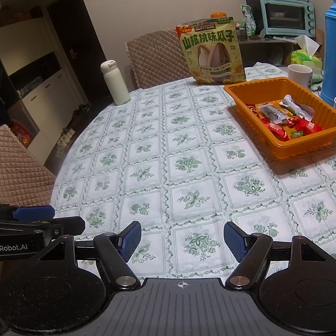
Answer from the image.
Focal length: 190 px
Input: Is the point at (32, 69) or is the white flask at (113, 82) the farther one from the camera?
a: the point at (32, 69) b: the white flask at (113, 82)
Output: a
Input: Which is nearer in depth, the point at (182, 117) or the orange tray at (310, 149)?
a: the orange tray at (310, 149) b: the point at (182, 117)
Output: a
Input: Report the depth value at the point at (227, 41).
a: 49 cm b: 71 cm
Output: a
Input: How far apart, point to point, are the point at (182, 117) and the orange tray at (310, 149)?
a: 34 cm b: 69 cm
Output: a
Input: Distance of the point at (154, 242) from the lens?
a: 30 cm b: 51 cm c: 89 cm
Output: a
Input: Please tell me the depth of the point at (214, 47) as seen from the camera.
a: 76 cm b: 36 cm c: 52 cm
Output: c
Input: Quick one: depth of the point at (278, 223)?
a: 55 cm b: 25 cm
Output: b
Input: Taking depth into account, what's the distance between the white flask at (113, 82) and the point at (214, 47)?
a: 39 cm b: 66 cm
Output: a
